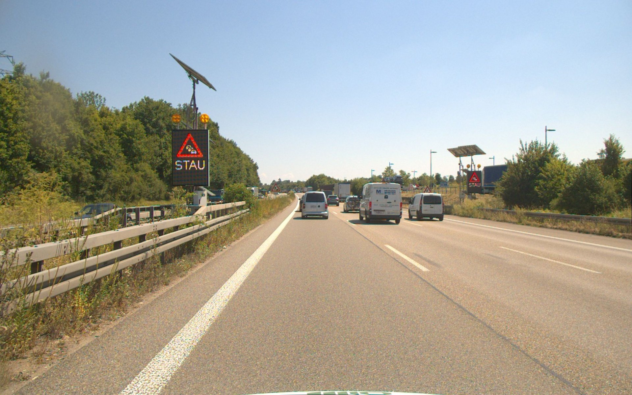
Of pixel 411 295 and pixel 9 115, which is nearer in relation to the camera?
pixel 411 295

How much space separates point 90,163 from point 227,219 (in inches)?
2013

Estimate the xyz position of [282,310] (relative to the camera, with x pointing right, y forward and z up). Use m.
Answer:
(-0.52, 7.29, -1.53)

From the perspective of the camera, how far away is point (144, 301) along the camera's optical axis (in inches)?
311

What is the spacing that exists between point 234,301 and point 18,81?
67191 mm

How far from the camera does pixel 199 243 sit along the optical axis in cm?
1399

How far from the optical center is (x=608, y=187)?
32.3m

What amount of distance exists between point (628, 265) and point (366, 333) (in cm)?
970

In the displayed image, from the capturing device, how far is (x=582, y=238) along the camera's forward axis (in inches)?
863

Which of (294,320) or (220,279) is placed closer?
(294,320)

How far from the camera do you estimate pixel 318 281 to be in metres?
9.91

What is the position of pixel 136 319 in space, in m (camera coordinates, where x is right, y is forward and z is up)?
(-2.34, 6.75, -1.51)

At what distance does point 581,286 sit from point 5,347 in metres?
9.04

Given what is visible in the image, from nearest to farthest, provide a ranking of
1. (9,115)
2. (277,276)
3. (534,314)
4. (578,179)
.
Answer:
(534,314) < (277,276) < (578,179) < (9,115)

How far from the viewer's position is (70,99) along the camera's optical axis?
71.6 meters

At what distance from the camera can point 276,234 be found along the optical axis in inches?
863

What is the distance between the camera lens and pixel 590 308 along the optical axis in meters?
7.65

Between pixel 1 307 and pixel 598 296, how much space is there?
8334 mm

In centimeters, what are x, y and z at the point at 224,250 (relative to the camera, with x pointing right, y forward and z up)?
(-275, 1523, -155)

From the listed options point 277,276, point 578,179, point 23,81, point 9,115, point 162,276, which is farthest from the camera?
point 23,81

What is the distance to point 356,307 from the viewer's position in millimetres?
7604

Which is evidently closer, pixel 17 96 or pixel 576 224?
pixel 576 224

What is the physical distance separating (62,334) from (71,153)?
6284cm
